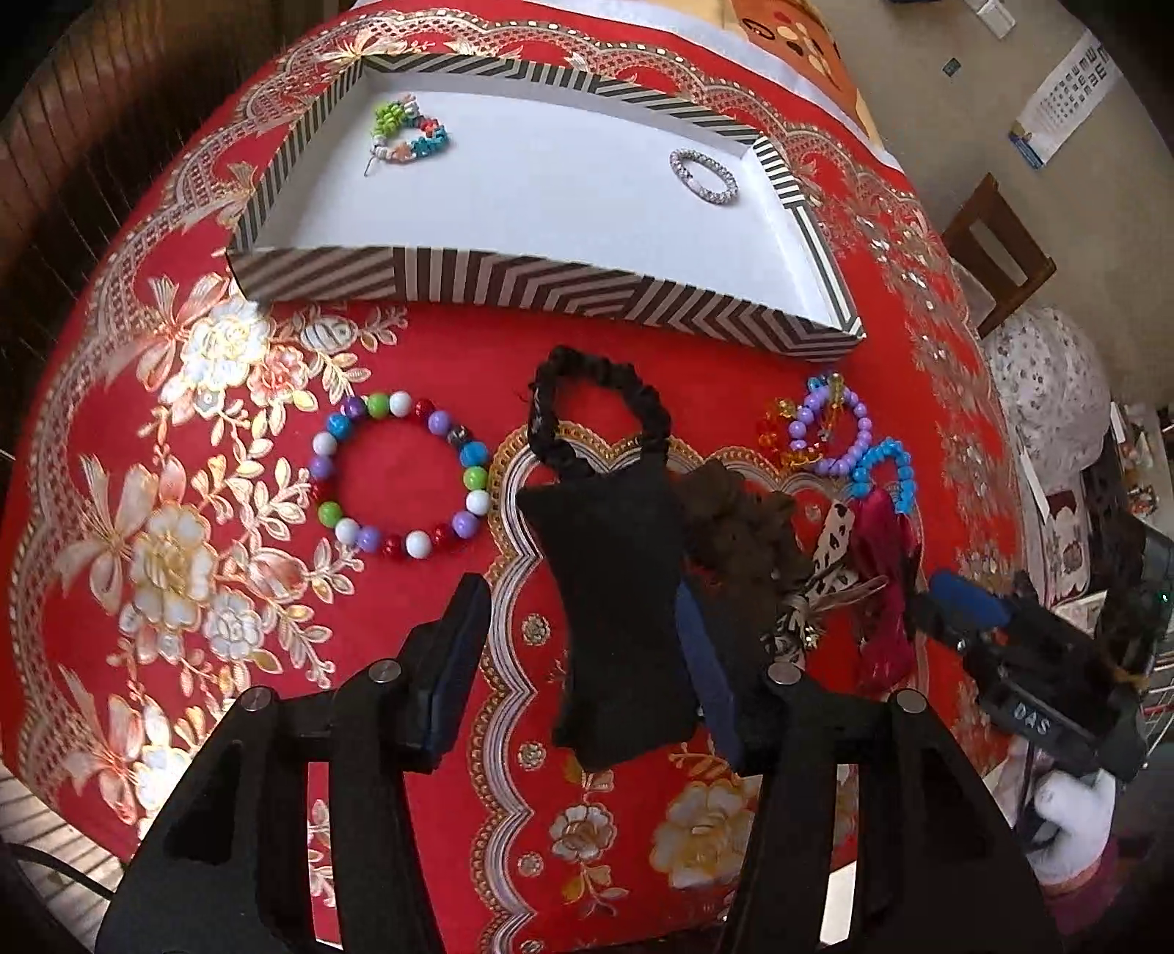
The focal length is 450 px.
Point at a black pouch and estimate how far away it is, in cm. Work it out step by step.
Position in the image: (609, 531)
Edges: (548, 562), (682, 546)
Apparent span = √((682 − 548)² + (562 − 546)²) = 135 px
Physical span ≈ 4.7 cm
Distance from the camera = focal length × physical span ÷ apparent span = 450 × 4.7 ÷ 135 = 15.7 cm
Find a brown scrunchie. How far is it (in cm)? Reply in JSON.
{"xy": [739, 534], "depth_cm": 17.8}
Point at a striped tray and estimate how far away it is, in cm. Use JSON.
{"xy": [271, 269], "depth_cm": 14.1}
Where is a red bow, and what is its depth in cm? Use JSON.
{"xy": [882, 544], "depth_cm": 19.0}
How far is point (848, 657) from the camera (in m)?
0.202
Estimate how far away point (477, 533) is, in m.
0.168
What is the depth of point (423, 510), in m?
0.164
